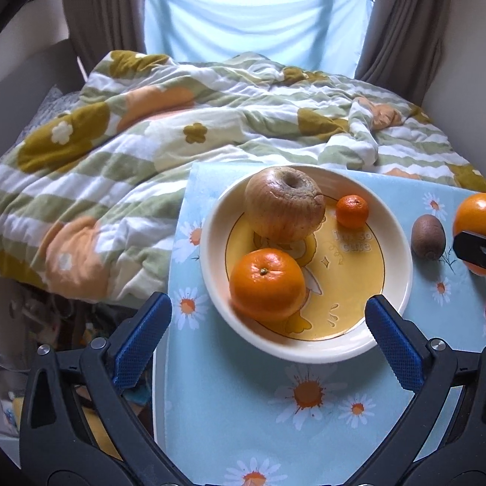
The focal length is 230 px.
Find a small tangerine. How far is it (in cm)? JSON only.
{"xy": [352, 211], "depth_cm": 21.9}
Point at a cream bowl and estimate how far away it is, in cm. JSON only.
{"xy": [398, 243], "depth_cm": 20.8}
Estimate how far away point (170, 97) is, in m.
0.580
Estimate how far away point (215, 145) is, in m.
0.570
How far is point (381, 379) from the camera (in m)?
0.162
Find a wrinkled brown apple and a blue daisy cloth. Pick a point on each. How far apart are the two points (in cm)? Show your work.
Wrinkled brown apple: pixel (284, 204), depth ≈ 17.3 cm
Blue daisy cloth: pixel (271, 411), depth ≈ 14.4 cm
Offset in the image plane ≈ 16.7 cm
Depth offset = 17.3 - 14.4 = 2.9 cm
Distance = √(offset in the image plane² + depth offset²) = √(16.7² + 2.9²) = 16.9 cm
